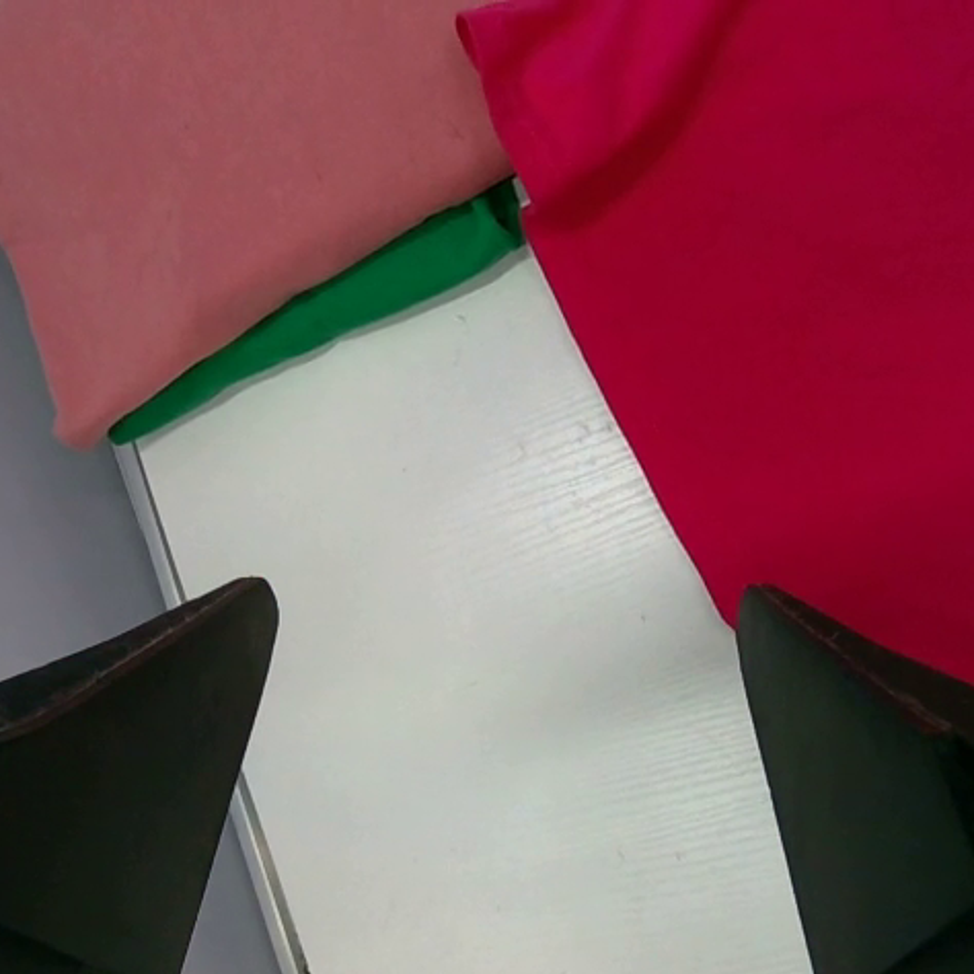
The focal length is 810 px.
For the crimson cloth located at <911, 309> to be centred across the width of the image, it must move to the left.
Since the crimson cloth located at <911, 309> won't move, the folded salmon shirt located at <194, 185> must go to the right in the image to meet it.
Moving the green cloth located at <356, 301> over to the crimson cloth located at <911, 309> requires a horizontal shift in the frame to the right.
